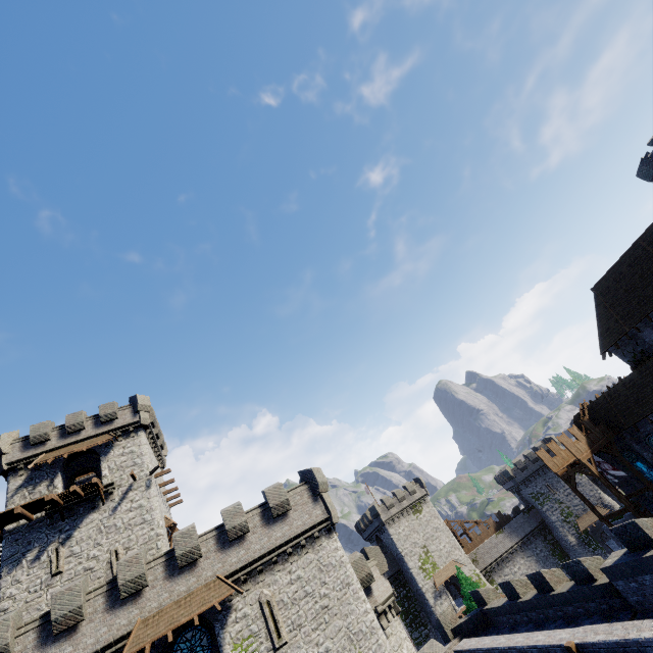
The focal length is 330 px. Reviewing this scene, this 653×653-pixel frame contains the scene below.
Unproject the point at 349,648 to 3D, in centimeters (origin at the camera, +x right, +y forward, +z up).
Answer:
(131, 1861, -1835)

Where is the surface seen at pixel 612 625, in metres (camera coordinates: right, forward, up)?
(10.01, 11.42, -10.48)

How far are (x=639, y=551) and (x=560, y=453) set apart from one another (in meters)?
21.4

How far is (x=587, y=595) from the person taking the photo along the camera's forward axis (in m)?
15.3

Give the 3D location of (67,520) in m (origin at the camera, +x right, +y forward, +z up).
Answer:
(-19.74, 24.92, -14.84)

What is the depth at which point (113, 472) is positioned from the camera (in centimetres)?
2775

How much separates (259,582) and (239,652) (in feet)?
10.3

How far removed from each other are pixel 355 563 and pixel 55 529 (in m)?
22.6

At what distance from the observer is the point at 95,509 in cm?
2570

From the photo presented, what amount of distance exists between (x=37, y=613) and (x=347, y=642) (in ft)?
66.1

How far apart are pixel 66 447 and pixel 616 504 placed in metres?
76.3

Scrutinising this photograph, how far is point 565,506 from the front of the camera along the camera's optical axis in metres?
54.9

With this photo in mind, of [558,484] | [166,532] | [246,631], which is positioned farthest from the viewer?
[558,484]

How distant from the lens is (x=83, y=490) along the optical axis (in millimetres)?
25625

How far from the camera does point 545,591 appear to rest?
17625 millimetres

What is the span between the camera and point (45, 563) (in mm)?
22984

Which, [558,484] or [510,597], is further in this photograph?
[558,484]

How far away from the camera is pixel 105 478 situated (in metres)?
27.2

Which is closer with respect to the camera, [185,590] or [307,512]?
[185,590]

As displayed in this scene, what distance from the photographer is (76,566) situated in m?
23.2

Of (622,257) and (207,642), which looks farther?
(622,257)

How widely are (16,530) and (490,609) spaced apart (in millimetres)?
33805

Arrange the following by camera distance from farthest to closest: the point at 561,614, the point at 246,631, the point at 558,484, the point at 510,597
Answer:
the point at 558,484 > the point at 510,597 > the point at 246,631 > the point at 561,614
